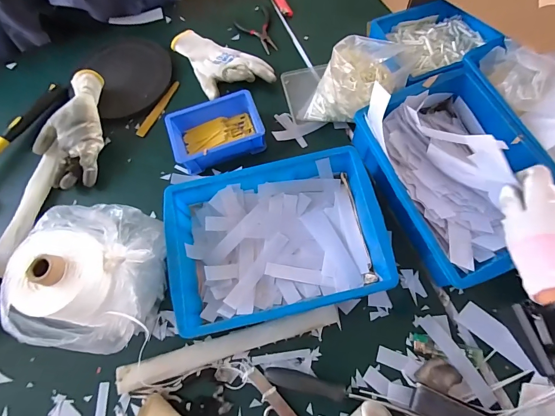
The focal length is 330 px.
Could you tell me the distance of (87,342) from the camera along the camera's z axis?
351 mm

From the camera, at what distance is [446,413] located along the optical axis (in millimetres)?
396

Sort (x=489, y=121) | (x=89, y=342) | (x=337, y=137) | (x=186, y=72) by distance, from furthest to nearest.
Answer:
(x=186, y=72)
(x=337, y=137)
(x=489, y=121)
(x=89, y=342)

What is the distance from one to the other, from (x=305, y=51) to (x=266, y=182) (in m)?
0.299

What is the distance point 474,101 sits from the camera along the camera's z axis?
48.3cm

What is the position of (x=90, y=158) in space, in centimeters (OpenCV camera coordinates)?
(-30.2, -8.1, 54.9)

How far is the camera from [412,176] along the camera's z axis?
1.442 ft

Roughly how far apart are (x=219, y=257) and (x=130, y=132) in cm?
30.4

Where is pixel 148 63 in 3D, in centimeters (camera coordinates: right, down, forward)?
(-24.7, -27.8, 64.2)

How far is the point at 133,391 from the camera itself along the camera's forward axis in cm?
45.2

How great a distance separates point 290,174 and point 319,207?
2.67 inches

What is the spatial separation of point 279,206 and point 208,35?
414mm

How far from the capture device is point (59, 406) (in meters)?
0.453

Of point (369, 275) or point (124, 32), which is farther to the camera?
point (124, 32)

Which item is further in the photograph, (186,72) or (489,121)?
(186,72)

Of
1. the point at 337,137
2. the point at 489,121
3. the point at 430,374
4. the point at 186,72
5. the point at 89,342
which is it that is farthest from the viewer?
the point at 186,72

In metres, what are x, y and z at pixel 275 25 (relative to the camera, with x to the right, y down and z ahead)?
(-0.003, -0.369, 0.659)

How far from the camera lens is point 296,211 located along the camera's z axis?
0.497 meters

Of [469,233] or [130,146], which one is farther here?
[130,146]

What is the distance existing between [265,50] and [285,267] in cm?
43.6

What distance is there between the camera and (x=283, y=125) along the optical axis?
1.900 ft

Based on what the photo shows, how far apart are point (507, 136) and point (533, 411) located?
353 millimetres

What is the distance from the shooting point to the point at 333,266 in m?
0.468
